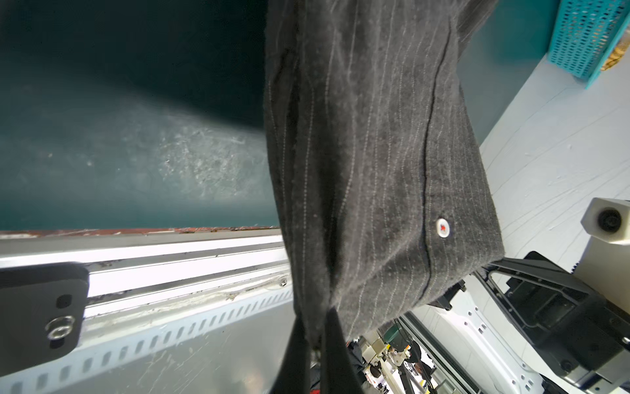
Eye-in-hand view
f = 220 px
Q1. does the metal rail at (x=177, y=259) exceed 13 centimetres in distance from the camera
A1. yes

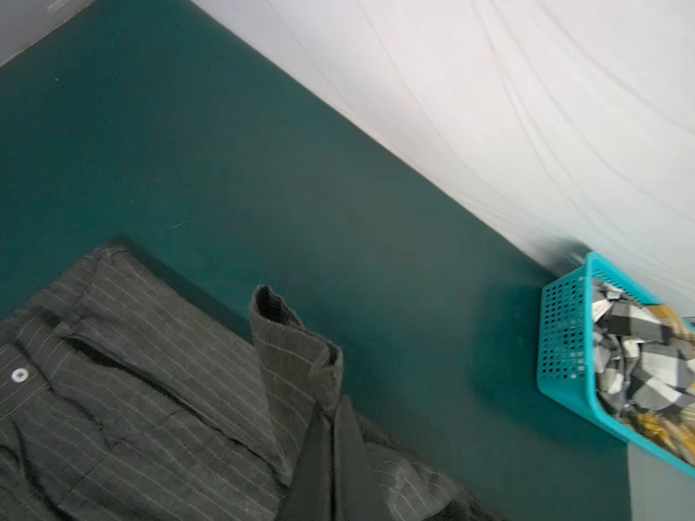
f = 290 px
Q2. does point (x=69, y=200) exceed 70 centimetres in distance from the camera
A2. no

